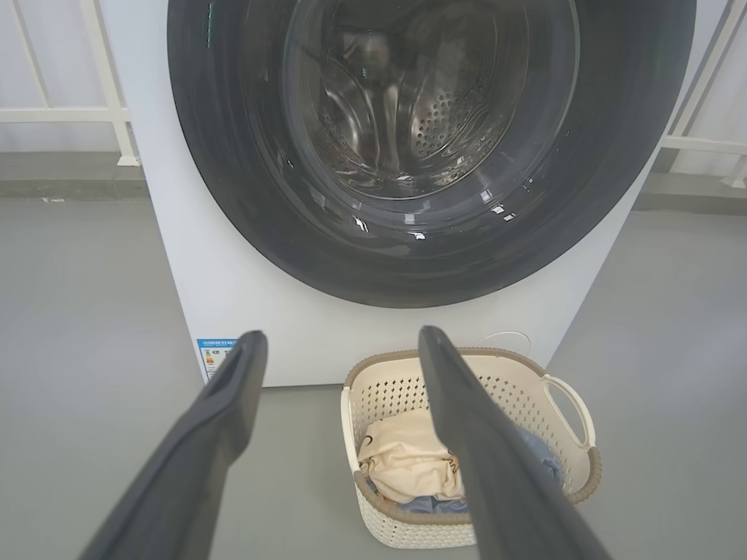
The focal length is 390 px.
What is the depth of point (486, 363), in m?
0.552
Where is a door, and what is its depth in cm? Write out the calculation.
Pixel: (229, 179)
Opposite edges: (190, 154), (650, 154)
Span in the image = 650 - 190 = 460 px
Real span ≈ 45.1 cm
Distance from the camera = focal length · real span / span in the image = 390 · 45.1 / 460 = 38.2 cm
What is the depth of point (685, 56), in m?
0.326
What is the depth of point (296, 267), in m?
0.432
